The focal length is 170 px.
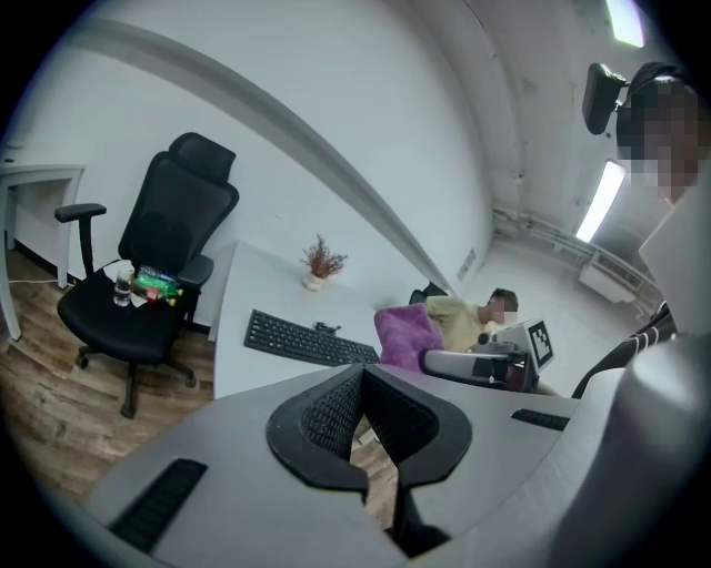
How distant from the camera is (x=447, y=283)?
2.37 m

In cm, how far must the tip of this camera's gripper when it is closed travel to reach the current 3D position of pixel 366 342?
59.2

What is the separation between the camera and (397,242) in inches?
62.03

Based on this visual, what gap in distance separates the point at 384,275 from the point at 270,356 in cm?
147.6

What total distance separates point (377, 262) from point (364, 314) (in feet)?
2.21

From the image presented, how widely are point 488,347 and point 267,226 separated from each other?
112.5 cm

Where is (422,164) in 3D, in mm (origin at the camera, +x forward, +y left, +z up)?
(1138, -511, 968)

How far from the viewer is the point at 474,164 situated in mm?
1503

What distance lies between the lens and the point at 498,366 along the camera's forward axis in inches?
5.83

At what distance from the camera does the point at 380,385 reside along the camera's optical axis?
0.295 ft

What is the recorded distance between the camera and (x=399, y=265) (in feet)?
5.77

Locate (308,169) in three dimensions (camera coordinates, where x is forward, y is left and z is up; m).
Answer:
(0.883, 0.310, 0.706)

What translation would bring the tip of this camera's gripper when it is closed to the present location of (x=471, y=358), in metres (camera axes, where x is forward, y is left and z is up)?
(0.043, -0.113, -0.027)

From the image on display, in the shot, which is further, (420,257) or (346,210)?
(420,257)

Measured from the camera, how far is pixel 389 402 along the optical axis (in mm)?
80

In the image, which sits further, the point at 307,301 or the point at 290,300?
the point at 307,301

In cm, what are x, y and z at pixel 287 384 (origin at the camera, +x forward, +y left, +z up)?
(7.6, 3.8, -5.2)

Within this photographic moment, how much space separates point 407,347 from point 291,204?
105.8 cm

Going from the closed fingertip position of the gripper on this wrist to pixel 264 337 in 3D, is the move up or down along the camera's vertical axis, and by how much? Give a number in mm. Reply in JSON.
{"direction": "down", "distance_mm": 66}

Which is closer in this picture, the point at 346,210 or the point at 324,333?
the point at 324,333

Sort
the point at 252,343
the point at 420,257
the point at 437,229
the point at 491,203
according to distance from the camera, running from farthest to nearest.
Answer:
the point at 491,203
the point at 420,257
the point at 437,229
the point at 252,343

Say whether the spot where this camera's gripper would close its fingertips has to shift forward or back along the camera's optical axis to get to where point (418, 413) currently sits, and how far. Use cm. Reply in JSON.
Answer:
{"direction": "back", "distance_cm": 4.8}

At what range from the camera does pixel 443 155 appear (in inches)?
47.60

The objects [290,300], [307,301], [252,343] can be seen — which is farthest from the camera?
[307,301]

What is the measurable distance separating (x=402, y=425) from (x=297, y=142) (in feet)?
3.94

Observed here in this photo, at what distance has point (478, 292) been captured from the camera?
2.79 metres

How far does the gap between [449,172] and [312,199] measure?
4.382ft
